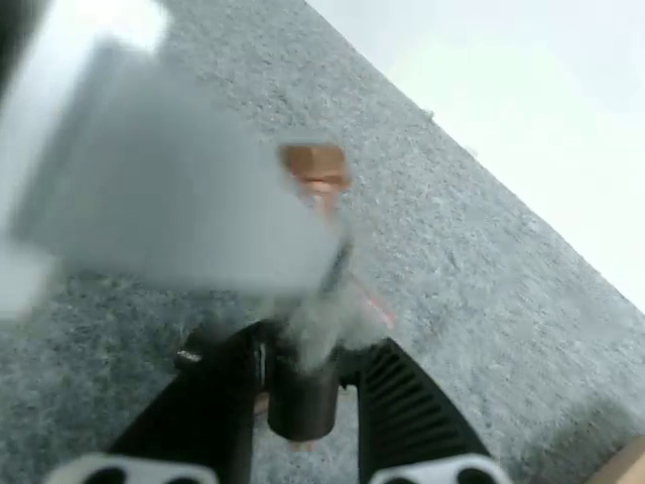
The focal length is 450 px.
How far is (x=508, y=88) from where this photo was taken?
1.442ft

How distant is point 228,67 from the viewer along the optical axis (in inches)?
14.79

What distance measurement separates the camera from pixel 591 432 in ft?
0.951

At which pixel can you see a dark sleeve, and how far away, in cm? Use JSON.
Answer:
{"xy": [300, 404], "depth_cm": 11.9}

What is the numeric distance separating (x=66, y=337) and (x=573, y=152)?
0.423 metres

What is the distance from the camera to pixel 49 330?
0.604 ft

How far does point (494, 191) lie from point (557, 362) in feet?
0.607

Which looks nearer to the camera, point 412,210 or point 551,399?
point 551,399

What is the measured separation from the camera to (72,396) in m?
0.173

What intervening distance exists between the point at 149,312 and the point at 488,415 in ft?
0.628

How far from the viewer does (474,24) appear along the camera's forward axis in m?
0.441

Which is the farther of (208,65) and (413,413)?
(208,65)

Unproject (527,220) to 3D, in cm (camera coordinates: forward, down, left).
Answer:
(43.7, -2.1, -18.4)

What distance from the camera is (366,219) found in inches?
12.84

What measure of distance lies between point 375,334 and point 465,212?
11.79 inches

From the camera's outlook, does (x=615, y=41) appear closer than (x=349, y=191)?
No

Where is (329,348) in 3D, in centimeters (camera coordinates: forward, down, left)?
(11.6, 2.7, 0.2)

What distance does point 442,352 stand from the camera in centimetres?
27.5

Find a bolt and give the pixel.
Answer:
[314,169]
